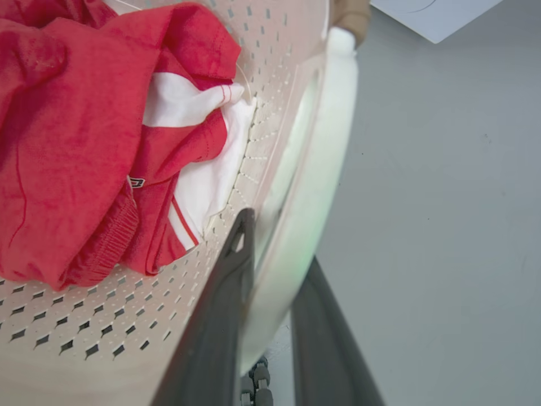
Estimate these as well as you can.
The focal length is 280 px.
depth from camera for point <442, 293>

18.1 in

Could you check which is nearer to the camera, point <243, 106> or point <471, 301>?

Point <243, 106>

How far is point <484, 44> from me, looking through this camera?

17.4 in

